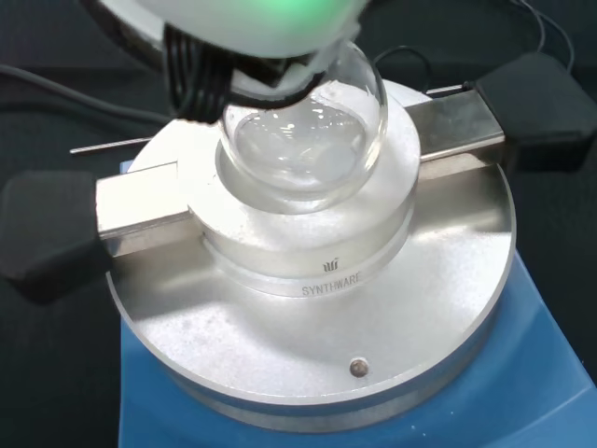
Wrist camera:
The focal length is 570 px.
<question>Camera-to-spot at (118, 56) range?</question>
<answer>0.391 metres.</answer>
<question>Tell me the distance between the spot at (230, 241) and the spot at (317, 169).</question>
<answer>0.033 metres.</answer>
<question>Which is closest to the camera between the spot at (550, 145) and the spot at (176, 410)?</question>
<answer>The spot at (550, 145).</answer>
<question>Depth to the spot at (407, 262), please.</question>
<answer>0.183 metres.</answer>
<question>Can you tell how far the spot at (317, 169) is from the camera?</question>
<answer>0.156 metres.</answer>
<question>Please report the distance between the lens and the spot at (8, 232).</question>
<answer>0.167 metres.</answer>
<question>How distant is the spot at (176, 410) from the spot at (550, 145)?</question>
<answer>0.153 metres.</answer>
